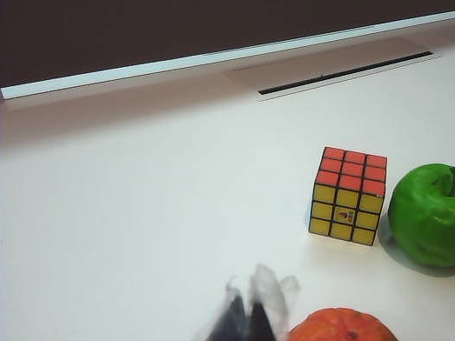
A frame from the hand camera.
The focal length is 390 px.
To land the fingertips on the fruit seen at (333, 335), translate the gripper 1 in right, 4 in down and 3 in forward.
